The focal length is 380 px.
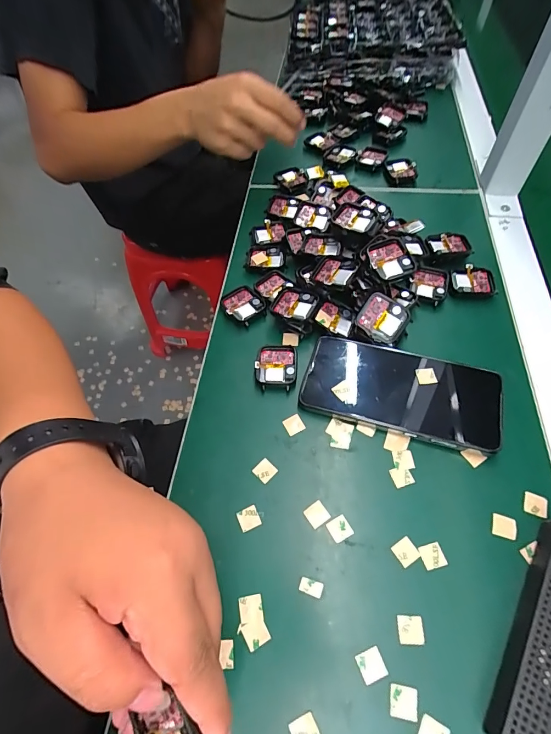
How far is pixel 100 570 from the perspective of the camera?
15.2 centimetres

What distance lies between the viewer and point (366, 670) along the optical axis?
23.7cm

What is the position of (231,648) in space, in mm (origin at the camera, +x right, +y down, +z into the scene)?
(-28, 184, 248)

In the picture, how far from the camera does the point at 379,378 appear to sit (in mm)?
337

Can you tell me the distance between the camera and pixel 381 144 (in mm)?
541

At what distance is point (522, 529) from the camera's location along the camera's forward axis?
275 mm

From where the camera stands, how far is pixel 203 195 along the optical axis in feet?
2.41

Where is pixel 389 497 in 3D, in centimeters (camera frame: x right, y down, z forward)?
(8.8, 10.1, 29.3)

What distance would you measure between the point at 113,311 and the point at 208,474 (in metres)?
1.19

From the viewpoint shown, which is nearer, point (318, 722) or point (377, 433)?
point (318, 722)

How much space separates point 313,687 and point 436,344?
295 millimetres

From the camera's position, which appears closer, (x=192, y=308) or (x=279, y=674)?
(x=279, y=674)

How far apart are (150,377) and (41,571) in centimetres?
110.1

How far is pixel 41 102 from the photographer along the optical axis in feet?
1.77

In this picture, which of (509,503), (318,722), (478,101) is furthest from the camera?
(478,101)

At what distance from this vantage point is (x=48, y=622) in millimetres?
151

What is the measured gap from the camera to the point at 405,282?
1.294 ft

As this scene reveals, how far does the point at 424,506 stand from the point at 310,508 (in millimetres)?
86

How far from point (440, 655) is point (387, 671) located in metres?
0.04

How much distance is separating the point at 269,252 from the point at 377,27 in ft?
1.80

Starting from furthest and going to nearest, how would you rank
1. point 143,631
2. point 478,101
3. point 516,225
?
point 478,101
point 516,225
point 143,631

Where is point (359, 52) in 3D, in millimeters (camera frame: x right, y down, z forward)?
(137, -513, 623)

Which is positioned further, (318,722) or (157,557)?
(318,722)
